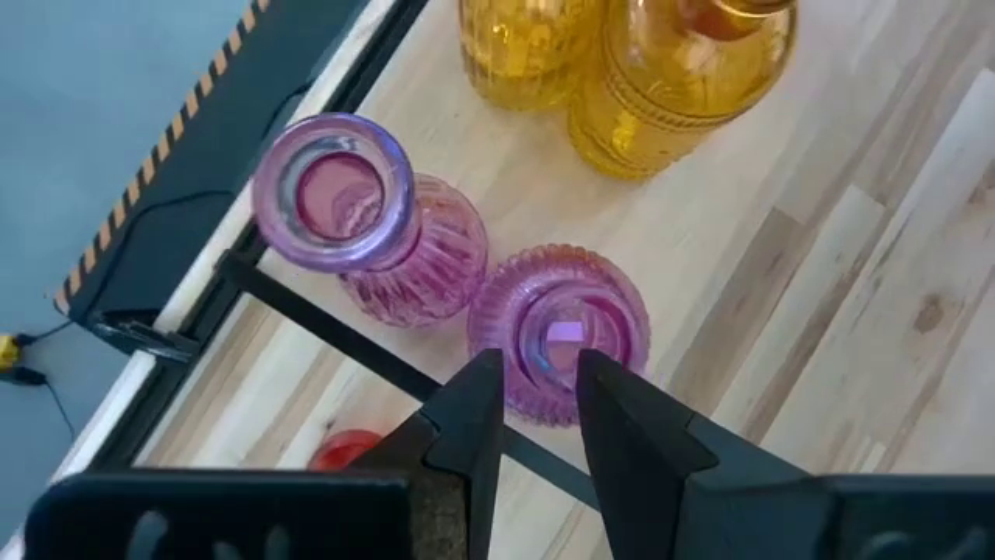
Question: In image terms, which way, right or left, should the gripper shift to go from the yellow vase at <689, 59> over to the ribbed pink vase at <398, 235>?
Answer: left

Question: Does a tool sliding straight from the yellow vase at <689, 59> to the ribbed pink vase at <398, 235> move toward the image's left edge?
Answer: yes

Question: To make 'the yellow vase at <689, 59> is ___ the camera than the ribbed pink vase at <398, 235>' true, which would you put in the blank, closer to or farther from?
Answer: farther from

